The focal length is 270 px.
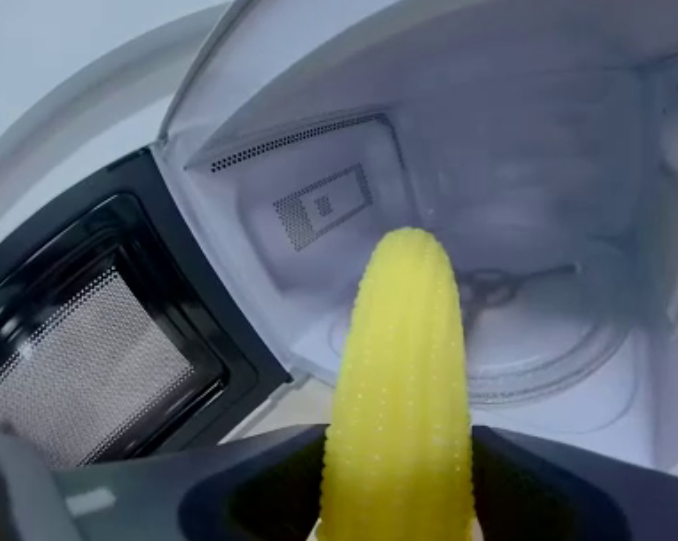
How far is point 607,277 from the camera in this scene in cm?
15.3

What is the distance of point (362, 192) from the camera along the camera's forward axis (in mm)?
348

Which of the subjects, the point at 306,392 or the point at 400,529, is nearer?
the point at 400,529

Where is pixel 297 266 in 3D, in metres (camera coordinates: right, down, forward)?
(-0.042, -0.004, 0.272)

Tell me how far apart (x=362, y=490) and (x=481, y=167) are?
343mm

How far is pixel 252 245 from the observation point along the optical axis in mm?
225

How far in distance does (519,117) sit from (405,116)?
0.144m

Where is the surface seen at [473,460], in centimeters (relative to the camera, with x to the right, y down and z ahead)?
(4.0, 6.1, 6.5)

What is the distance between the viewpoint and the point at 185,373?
0.224 meters

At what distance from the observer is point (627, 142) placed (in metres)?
0.151

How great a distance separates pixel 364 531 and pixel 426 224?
37.4cm

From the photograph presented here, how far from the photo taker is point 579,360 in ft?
0.382

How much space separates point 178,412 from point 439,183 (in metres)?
0.399

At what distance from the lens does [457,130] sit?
11.28 inches

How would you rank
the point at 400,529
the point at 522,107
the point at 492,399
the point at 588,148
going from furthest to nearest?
the point at 522,107 > the point at 588,148 > the point at 492,399 > the point at 400,529

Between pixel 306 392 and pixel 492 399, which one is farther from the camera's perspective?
pixel 306 392

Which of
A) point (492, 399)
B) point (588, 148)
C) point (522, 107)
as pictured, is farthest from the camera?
point (522, 107)

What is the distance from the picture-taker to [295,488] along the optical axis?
6.3cm

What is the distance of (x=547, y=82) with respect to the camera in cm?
18.5

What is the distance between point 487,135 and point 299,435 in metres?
0.335

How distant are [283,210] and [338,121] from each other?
11.0 cm

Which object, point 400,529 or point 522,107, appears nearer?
point 400,529

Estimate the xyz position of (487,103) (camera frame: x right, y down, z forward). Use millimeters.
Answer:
(152, -190, 243)
